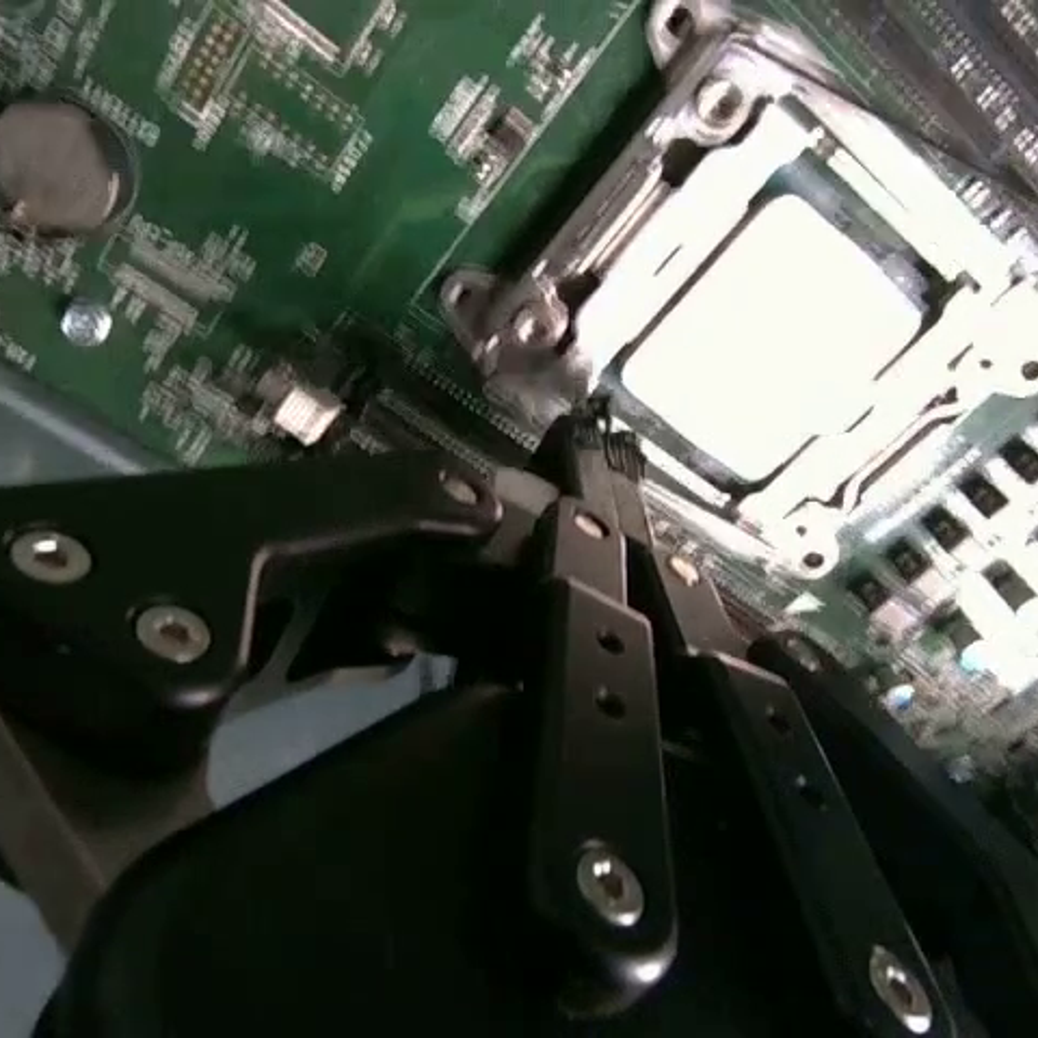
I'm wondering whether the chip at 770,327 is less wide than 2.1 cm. No.
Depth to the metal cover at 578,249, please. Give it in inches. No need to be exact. Around 6 in.
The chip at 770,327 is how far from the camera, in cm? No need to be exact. Around 15 cm.
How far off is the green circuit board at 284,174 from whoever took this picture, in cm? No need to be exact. I'd estimate 14 cm.
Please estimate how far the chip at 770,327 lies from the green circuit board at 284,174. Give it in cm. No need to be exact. 9 cm
